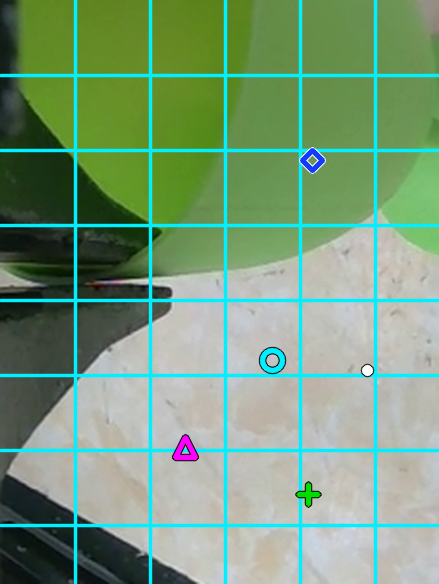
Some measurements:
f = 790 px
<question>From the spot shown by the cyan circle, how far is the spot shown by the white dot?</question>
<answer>4.2 cm</answer>
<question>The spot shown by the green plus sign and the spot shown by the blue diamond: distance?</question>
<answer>19.7 cm</answer>
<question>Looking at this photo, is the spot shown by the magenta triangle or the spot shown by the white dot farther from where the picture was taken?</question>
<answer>the spot shown by the magenta triangle</answer>
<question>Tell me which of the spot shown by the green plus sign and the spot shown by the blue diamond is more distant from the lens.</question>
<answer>the spot shown by the green plus sign</answer>
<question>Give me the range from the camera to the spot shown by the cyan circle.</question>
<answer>30.7 cm</answer>
